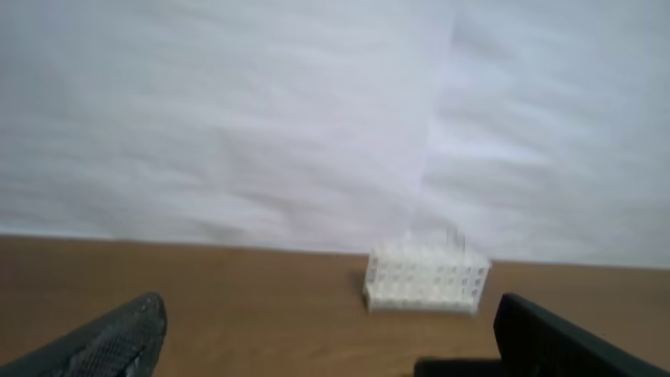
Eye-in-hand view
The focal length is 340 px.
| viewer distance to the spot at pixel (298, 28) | 55.9 centimetres |
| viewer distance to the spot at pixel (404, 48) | 59.3 centimetres |
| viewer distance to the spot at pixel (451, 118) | 64.3 centimetres |
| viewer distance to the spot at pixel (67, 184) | 58.5 centimetres |
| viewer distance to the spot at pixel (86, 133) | 56.4 centimetres |
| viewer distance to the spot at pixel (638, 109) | 69.2 centimetres |
